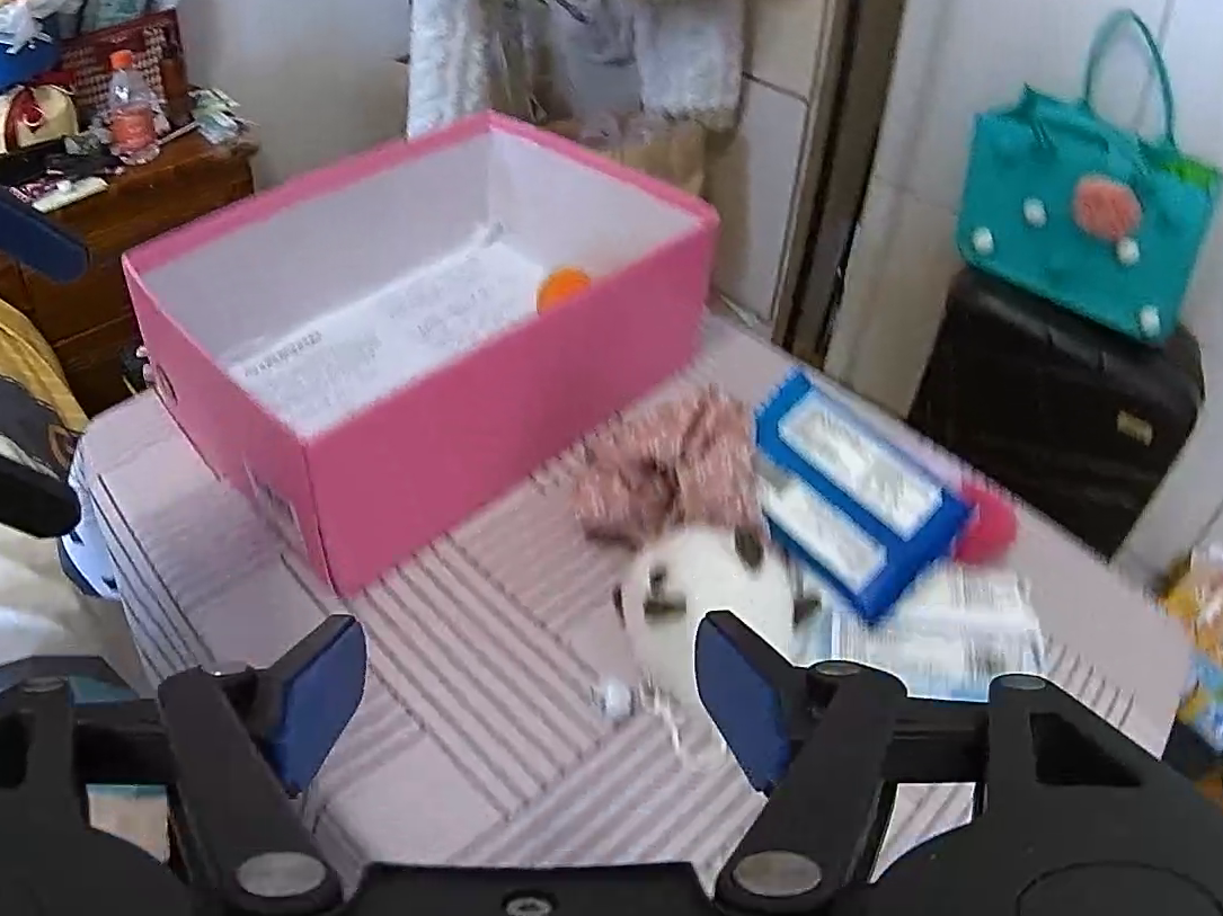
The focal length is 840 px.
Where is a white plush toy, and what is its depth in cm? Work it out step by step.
Position in the image: (690, 575)
Edges: (645, 677), (769, 546)
Size in the image = √((769 - 645)² + (677 - 546)²) = 180 px
Real size ≈ 7.6 cm
Distance from the camera = focal length × real size / size in the image = 840 × 7.6 / 180 = 35.5 cm
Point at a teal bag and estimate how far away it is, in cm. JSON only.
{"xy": [1084, 213], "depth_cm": 74.5}
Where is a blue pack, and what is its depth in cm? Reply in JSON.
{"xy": [847, 498], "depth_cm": 39.8}
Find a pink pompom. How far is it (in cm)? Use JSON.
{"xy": [990, 534], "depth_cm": 39.7}
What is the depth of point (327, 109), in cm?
159.8
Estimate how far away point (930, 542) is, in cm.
37.2
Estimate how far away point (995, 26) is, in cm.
86.6
